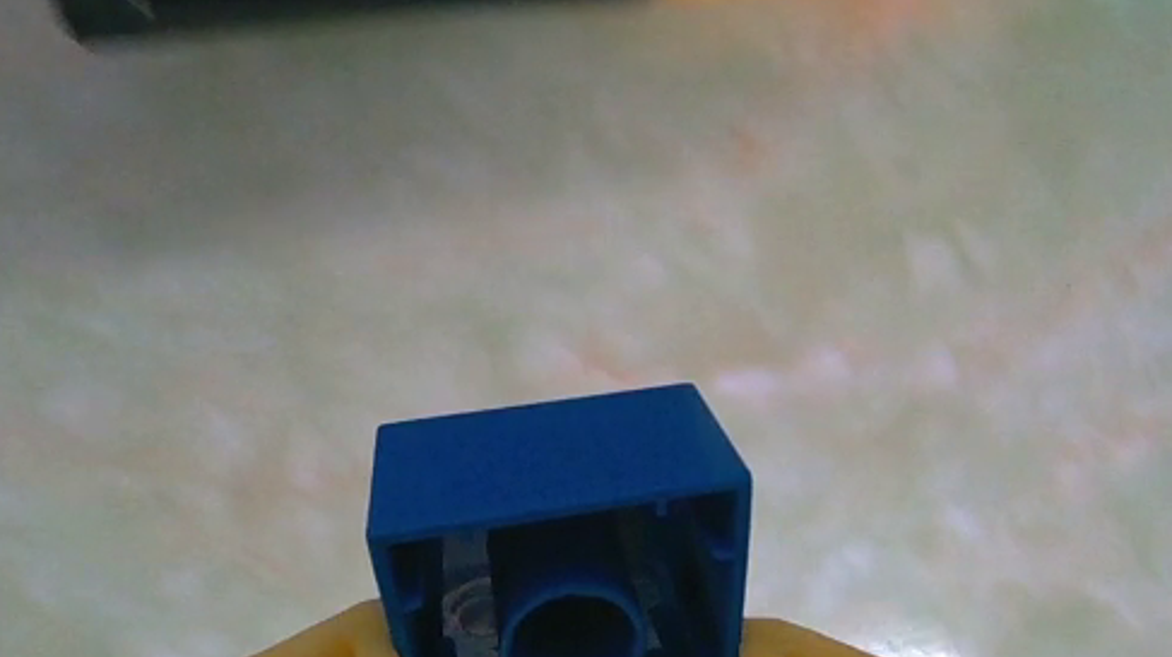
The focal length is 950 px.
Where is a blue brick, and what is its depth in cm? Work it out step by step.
Position in the image: (557, 542)
Opposite edges: (393, 637), (740, 637)
Size in pixels = 740 - 393 = 347 px
Real size ≈ 2.8 cm
Distance from the camera = focal length × real size / size in pixels = 950 × 2.8 / 347 = 7.7 cm
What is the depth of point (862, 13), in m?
0.240
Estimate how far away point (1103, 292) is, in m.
0.248
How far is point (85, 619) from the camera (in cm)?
21.4
